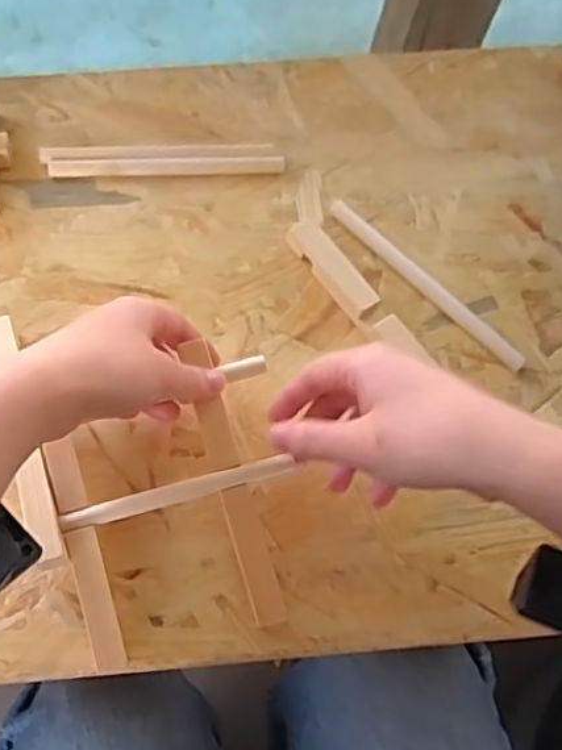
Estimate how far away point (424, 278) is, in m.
0.45
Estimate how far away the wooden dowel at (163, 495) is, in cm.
38.2
